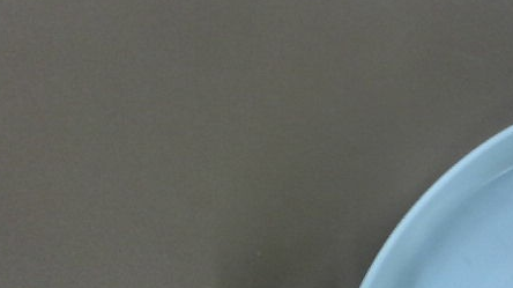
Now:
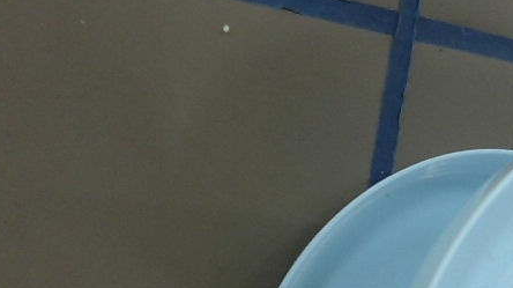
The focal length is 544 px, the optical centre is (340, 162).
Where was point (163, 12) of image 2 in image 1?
out of view
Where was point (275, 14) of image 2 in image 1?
out of view
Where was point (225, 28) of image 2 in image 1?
out of view
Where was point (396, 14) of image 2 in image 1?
out of view
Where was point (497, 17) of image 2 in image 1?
out of view
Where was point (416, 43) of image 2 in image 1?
out of view
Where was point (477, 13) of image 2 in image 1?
out of view
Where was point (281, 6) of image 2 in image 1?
out of view
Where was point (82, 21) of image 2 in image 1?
out of view
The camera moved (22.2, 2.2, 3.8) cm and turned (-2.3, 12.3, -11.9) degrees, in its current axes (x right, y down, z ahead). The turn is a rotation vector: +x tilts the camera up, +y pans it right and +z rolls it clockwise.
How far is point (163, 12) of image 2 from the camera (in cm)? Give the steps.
In image 1: out of view, so can't triangulate
Depth by eye ≈ 18.5 cm
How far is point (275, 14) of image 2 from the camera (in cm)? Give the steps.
In image 1: out of view, so can't triangulate
Depth by eye ≈ 19.8 cm
